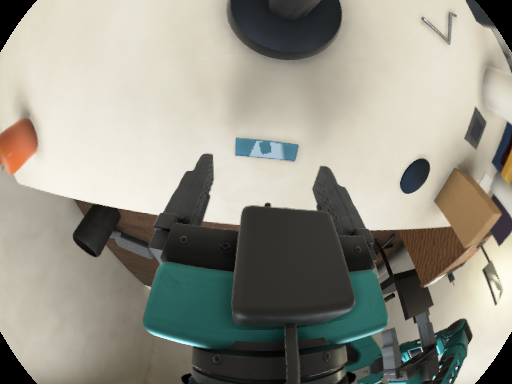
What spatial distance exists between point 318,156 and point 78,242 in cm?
203.9

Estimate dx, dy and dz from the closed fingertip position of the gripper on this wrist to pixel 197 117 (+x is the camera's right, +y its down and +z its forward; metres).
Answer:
(-0.071, -0.061, 0.012)

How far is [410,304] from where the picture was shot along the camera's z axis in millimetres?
849

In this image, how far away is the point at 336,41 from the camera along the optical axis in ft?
0.364

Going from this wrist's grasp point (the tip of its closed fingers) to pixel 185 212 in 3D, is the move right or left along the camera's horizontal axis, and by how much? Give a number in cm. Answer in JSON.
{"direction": "left", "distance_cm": 4.8}

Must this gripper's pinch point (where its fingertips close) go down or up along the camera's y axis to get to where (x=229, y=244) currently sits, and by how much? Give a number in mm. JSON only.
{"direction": "down", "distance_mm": 39}

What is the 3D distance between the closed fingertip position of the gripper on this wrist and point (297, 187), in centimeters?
8.4

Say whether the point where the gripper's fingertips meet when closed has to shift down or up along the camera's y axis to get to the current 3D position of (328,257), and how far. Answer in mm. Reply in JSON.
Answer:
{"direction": "down", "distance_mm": 36}

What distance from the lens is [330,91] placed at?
146 mm

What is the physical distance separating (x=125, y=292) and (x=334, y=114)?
3.807 m

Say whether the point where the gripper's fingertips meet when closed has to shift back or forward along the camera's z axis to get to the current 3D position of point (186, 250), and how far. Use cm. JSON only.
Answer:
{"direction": "back", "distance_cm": 9.3}

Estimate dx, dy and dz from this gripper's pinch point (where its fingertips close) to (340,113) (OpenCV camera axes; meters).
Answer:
(0.081, -0.066, 0.003)

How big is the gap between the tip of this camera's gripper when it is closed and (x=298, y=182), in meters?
0.079

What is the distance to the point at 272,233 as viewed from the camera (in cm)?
4.8

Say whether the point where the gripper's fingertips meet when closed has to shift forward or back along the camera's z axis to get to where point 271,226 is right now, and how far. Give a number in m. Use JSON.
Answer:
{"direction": "back", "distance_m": 0.107}

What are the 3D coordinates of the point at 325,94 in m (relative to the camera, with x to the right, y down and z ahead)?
(0.070, -0.098, 0.149)

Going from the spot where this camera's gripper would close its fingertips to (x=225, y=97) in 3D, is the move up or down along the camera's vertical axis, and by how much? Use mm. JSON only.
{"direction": "up", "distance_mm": 76}

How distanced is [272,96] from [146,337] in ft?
16.348

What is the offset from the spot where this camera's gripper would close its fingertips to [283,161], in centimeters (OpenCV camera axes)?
(2.3, -1.8, 4.5)

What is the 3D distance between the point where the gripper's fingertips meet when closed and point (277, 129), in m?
0.054
